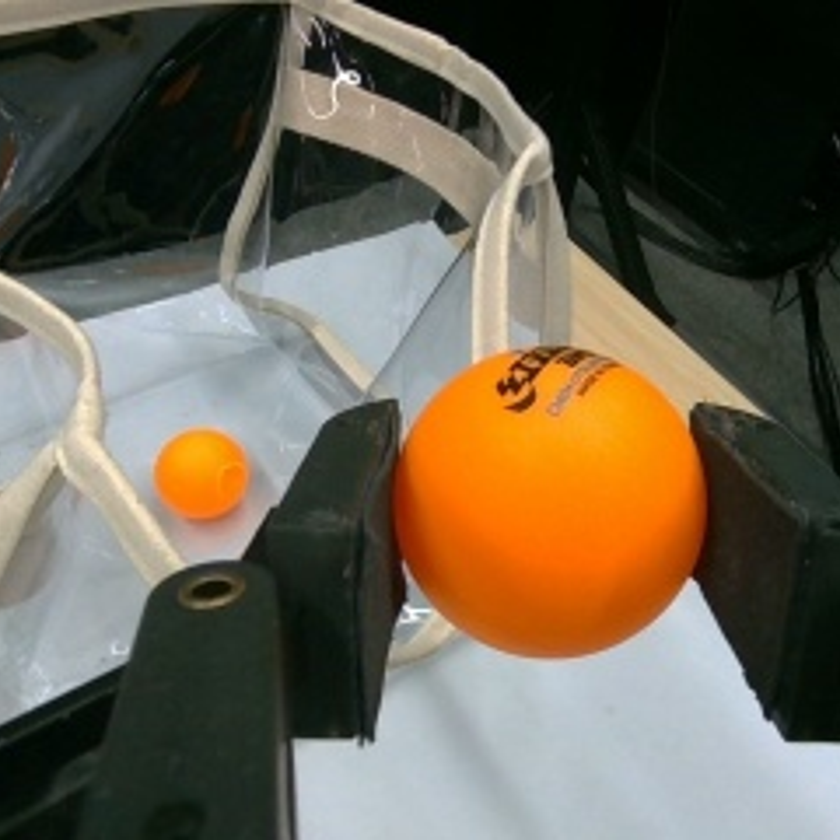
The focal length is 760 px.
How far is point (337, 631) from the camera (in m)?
0.072
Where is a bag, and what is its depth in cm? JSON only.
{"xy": [131, 222], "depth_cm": 32.7}
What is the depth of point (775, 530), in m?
0.075
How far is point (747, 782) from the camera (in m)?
0.299
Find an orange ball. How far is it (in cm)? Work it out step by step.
Pixel: (201, 474)
Edges: (155, 474), (246, 474)
Span in the image = 246 - 155 = 91 px
Actual span: about 3.8 cm
Depth = focal length * actual span / span in the image = 760 * 3.8 / 91 = 31.7 cm
